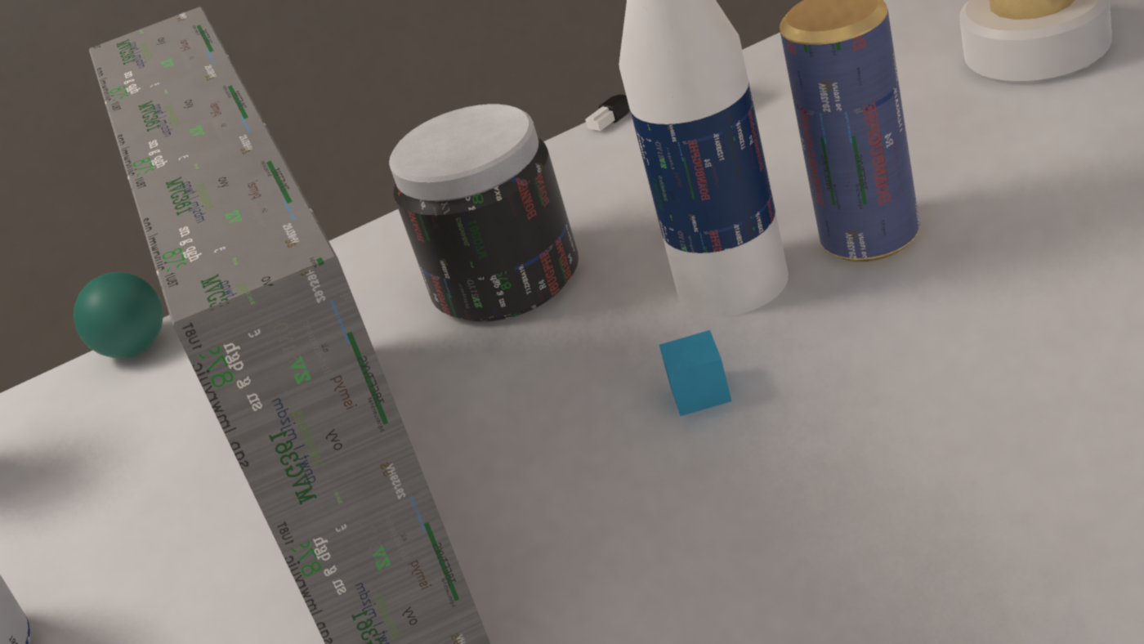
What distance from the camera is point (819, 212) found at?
0.814m

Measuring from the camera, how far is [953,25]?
1014 millimetres

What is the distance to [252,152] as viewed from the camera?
1.970 feet

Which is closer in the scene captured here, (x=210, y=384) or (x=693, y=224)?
(x=210, y=384)

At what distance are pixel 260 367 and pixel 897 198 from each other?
0.393 meters

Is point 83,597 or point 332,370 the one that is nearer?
point 332,370

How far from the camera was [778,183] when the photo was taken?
906 mm

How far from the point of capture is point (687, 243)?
0.789m

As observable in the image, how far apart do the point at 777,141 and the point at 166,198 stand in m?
0.459

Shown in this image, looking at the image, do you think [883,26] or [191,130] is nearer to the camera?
[191,130]

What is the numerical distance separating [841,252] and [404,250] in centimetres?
27.9

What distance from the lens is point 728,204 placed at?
2.531 feet

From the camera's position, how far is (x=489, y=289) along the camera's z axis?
2.761 ft

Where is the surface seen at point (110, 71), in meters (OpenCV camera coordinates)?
(-0.212, -0.115, 0.714)

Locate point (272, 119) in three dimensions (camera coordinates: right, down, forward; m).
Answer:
(-0.252, -0.170, 1.308)

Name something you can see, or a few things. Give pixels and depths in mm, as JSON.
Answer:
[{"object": "ball", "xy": [118, 315], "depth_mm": 896}, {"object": "block", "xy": [695, 373], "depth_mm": 737}]

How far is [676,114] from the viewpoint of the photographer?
744 millimetres

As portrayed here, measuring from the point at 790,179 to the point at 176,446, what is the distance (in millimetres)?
378
